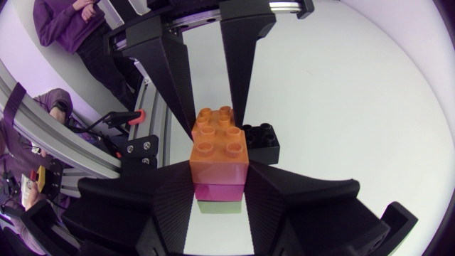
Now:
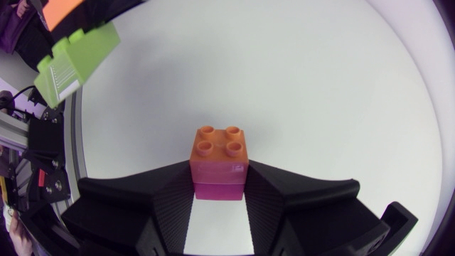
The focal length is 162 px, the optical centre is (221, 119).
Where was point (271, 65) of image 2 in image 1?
[340, 150]
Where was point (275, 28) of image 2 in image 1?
[346, 114]
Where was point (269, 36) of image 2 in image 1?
[341, 122]
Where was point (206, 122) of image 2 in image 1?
hidden
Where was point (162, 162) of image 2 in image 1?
hidden
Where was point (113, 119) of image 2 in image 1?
hidden
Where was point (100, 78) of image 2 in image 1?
hidden
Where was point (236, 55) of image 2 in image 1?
[317, 139]
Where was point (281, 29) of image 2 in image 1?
[350, 115]
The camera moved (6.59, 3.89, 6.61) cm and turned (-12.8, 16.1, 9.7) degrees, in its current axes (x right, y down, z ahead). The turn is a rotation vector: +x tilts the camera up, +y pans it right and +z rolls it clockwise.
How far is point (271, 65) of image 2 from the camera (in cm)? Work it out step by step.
Same point in image 1: (340, 150)
Lens distortion: too large to triangulate
Depth by eye ≈ 19.1 cm
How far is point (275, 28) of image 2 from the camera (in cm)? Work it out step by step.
Same point in image 1: (346, 114)
Lens distortion: too large to triangulate
Depth by eye ≈ 21.1 cm
